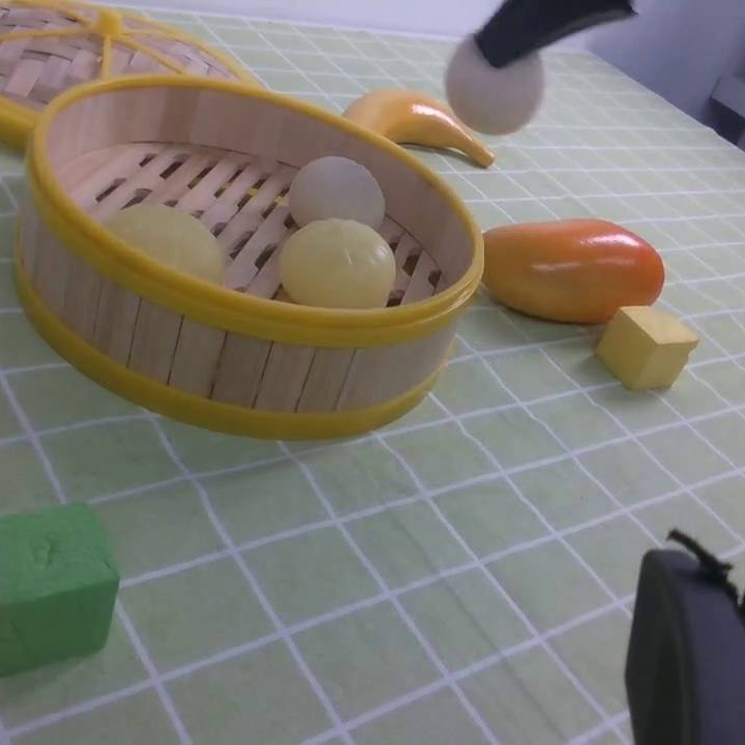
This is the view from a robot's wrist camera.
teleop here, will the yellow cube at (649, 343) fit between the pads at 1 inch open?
No.

